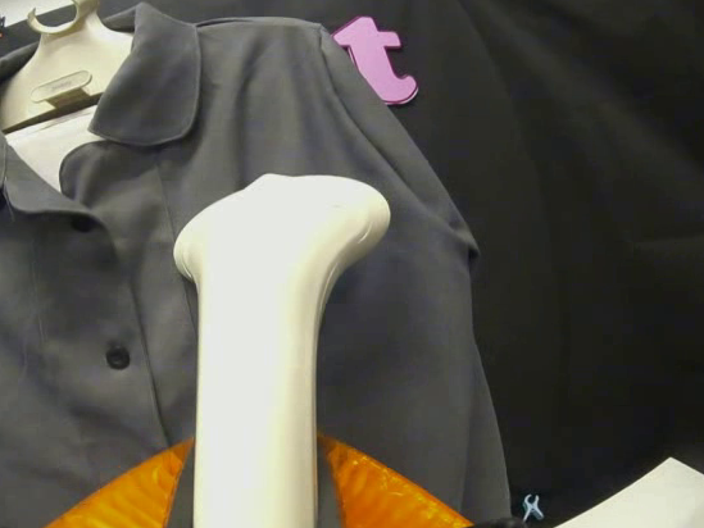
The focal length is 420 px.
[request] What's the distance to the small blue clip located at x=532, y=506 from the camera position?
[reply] Close to 1025 millimeters.
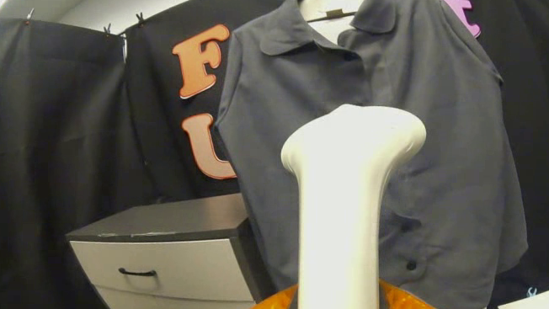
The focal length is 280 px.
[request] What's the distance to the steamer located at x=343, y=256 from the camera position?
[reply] Close to 100 millimeters.
